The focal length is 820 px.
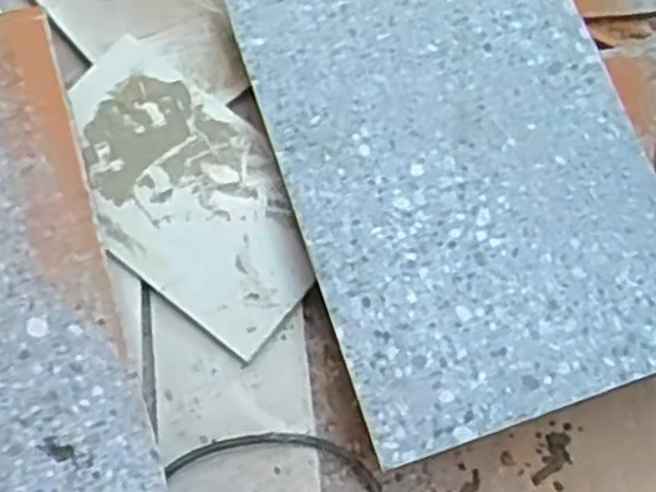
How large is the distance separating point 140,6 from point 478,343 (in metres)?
0.39

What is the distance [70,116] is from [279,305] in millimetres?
212

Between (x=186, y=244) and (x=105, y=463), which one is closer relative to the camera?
(x=105, y=463)

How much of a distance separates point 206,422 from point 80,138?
0.768 feet

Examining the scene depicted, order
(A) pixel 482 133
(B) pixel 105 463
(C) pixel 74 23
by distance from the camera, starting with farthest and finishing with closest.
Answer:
(C) pixel 74 23
(A) pixel 482 133
(B) pixel 105 463

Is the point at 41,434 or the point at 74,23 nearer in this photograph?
the point at 41,434

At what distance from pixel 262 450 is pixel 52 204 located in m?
0.23

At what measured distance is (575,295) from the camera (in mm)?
552

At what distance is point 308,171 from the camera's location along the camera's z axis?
585mm

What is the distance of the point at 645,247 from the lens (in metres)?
0.56

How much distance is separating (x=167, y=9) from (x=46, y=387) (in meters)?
0.32

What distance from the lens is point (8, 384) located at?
546 millimetres

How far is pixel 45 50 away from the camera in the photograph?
0.64 metres

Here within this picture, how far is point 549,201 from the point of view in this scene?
57.3 cm

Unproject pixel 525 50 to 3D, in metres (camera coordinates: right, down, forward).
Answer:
(0.149, -0.147, 0.608)

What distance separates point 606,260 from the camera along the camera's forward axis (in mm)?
556

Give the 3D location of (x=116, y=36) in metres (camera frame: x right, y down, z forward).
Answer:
(-0.169, -0.169, 0.675)

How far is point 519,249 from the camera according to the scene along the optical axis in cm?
56.4

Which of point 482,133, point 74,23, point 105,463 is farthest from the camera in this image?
point 74,23

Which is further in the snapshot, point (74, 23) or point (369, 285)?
point (74, 23)

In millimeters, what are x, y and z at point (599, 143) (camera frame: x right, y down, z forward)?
(197, -74, 584)

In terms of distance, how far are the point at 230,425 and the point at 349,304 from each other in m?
0.13

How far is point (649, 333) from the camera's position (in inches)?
21.29
